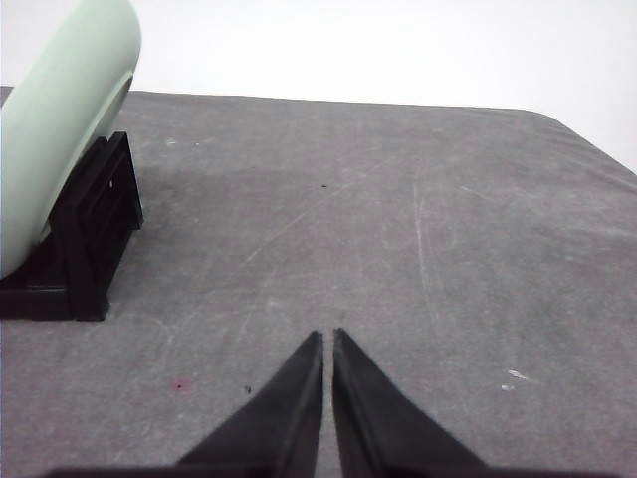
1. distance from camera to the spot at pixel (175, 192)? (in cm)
42.2 cm
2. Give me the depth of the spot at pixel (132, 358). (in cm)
25.9 cm
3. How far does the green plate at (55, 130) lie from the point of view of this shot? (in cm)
20.3 cm
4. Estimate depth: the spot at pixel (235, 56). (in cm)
65.2 cm
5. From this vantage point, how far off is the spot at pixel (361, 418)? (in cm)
7.8 cm
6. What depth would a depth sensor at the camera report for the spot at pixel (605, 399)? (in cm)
25.7 cm
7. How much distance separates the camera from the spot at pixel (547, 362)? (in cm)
27.7 cm
